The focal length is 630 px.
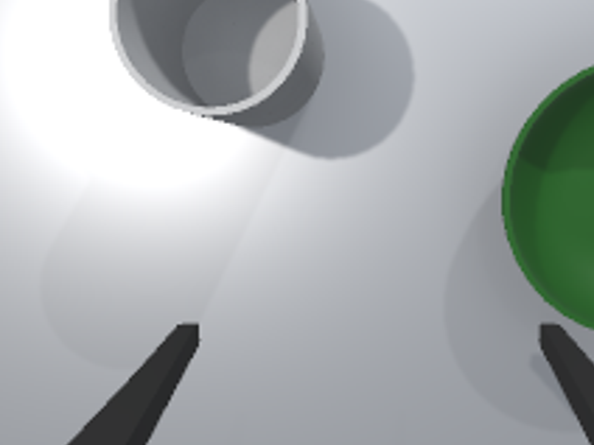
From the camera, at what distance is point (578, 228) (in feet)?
0.983

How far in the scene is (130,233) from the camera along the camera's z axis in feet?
1.091

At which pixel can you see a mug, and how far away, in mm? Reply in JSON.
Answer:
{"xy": [214, 15], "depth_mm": 312}

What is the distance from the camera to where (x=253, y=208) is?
323mm

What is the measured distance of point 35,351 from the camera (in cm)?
34.5

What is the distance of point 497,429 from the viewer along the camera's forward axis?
12.56 inches

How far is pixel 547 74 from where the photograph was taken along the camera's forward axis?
0.298m
